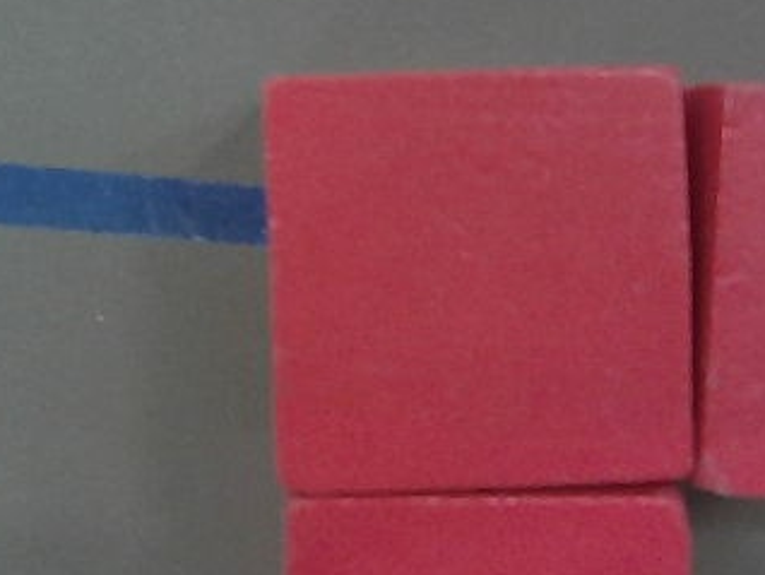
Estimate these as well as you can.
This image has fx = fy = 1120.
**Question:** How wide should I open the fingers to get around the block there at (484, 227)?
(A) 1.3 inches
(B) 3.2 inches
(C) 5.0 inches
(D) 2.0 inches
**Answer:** D

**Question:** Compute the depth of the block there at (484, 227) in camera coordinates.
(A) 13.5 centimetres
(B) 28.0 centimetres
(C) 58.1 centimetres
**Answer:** A

